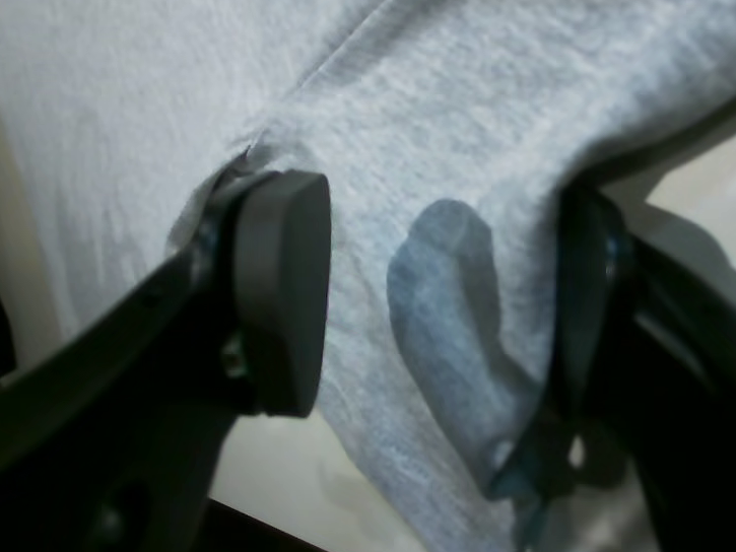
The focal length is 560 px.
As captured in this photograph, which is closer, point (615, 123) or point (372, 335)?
point (615, 123)

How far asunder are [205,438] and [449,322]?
64 millimetres

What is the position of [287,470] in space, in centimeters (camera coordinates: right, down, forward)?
(-3.1, 7.8, 23.1)

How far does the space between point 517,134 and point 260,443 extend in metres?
0.186

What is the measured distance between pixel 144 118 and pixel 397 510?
19.0 cm

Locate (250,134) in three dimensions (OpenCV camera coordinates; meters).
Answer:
(-0.037, -0.046, 0.183)

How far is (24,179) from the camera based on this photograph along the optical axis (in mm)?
454

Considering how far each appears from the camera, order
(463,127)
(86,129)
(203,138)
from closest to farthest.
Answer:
(463,127), (203,138), (86,129)

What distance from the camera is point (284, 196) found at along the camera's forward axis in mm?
91

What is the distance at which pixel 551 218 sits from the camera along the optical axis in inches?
3.87

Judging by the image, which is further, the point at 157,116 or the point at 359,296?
the point at 157,116

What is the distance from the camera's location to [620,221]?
0.270 ft

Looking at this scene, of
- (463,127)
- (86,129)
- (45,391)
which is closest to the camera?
(45,391)

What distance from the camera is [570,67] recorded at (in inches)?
3.73

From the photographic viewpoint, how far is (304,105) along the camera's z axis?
0.514 ft

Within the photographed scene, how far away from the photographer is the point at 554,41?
0.315 feet

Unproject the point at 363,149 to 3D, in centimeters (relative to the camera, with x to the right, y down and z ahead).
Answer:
(-0.1, -3.2, 14.2)

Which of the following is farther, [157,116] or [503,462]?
[157,116]

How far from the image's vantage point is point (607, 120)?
0.292ft

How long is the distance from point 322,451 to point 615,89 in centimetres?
15.9

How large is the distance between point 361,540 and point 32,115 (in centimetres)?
34.5

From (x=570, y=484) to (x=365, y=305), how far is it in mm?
69

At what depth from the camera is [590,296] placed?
3.22 inches
